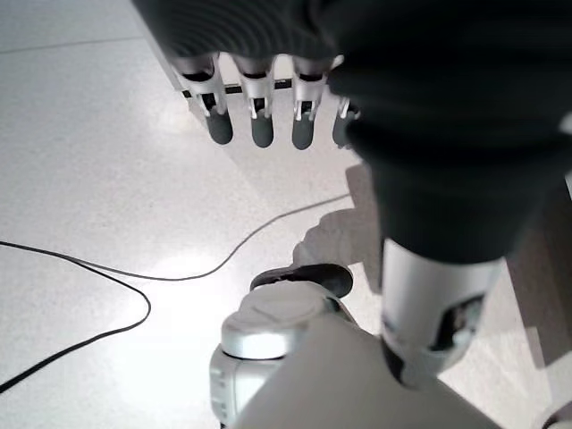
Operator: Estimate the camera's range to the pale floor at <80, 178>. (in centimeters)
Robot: 51.9cm
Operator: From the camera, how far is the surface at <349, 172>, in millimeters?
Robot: 531mm
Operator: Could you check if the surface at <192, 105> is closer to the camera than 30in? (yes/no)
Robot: Yes
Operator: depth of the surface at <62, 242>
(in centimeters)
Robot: 49.9cm
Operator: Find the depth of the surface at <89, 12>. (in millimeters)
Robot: 574mm
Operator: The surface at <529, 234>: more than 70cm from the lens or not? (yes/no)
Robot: No
